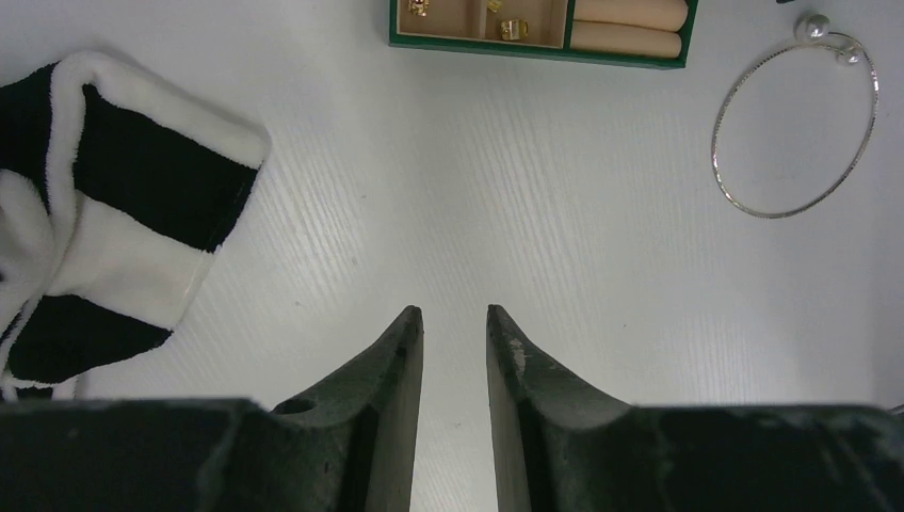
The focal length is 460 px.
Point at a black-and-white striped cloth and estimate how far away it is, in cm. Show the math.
Location: (130, 165)
Edges: (134, 67), (134, 355)
Apparent size = 355 - 67 = 288 px
Physical size ≈ 15.3 cm
Distance = focal length · physical size / apparent size = 460 · 15.3 / 288 = 24.4 cm
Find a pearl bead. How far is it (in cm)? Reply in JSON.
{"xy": [811, 29], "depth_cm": 25.9}
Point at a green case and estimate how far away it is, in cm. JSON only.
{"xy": [400, 40], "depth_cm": 21.7}
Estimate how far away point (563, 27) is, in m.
0.23
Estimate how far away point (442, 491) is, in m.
0.34
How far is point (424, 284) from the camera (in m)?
0.28
